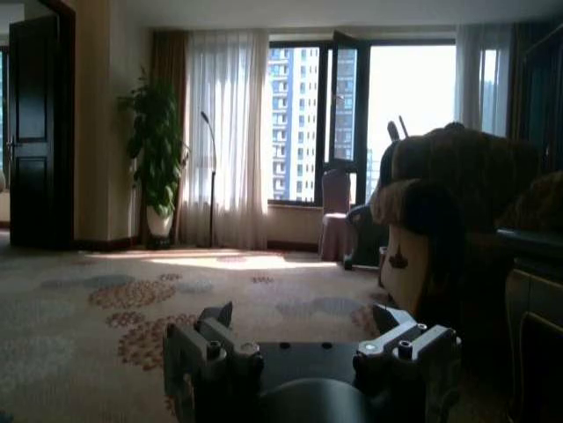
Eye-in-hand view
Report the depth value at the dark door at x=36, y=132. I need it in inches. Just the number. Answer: 127.8
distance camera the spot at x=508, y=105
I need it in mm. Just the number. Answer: 3451
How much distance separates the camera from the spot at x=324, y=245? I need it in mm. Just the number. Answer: 3406
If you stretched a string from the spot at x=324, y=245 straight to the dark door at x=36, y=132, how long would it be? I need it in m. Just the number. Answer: 3.446
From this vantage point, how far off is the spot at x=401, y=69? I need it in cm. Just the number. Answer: 392.2
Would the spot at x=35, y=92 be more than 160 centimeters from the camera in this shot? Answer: Yes
